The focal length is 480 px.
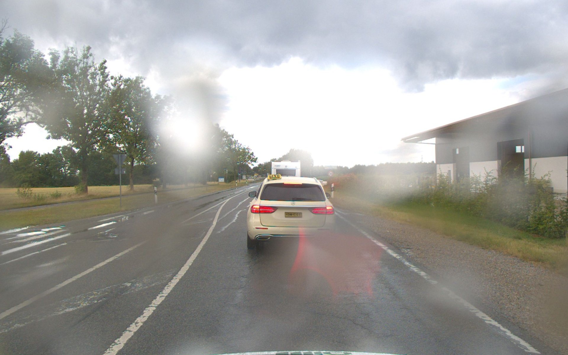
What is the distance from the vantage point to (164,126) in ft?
181

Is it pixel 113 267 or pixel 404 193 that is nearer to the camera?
pixel 113 267

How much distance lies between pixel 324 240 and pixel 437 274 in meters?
2.29

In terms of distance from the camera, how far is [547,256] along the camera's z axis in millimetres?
9561

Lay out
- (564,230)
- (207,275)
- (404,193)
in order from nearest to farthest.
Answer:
(207,275) < (564,230) < (404,193)

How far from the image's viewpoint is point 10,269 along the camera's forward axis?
8319 mm

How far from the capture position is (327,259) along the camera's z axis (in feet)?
29.0

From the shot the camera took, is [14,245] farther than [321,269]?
Yes

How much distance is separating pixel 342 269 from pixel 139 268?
349 centimetres

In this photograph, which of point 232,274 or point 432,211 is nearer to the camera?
point 232,274

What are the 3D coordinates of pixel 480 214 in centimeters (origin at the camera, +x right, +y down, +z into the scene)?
(775, 153, 1933)

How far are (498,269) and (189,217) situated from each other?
483 inches

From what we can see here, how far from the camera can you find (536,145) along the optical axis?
45552mm

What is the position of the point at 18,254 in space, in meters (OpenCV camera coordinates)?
(-5.76, 1.62, 10.19)

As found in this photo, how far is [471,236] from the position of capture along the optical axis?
13101mm

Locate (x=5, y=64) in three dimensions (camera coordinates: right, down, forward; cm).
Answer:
(-1790, -661, 3017)

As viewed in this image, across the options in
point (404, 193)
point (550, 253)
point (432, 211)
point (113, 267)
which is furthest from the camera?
point (404, 193)

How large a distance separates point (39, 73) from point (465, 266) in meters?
27.7

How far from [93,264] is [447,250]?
7199mm

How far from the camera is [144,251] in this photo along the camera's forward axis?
9805 mm

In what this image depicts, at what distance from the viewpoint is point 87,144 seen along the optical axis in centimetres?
4071

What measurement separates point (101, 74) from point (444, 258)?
3756 cm

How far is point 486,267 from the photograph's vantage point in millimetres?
8481
